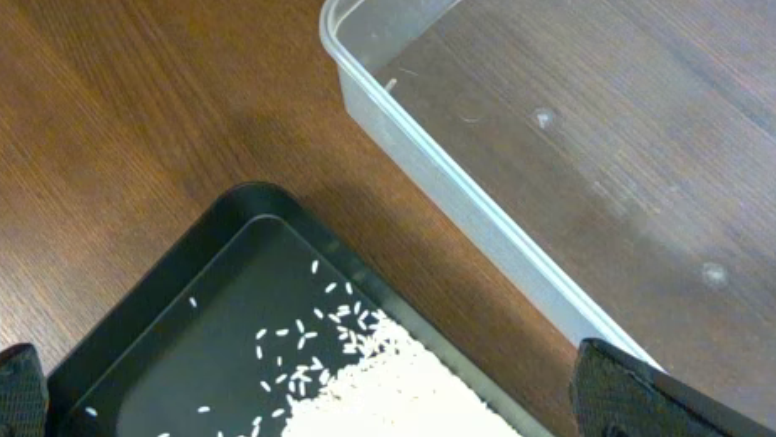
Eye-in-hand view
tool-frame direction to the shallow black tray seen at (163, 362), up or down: Down
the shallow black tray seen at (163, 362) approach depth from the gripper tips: 14.5 cm
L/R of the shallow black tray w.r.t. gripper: Left
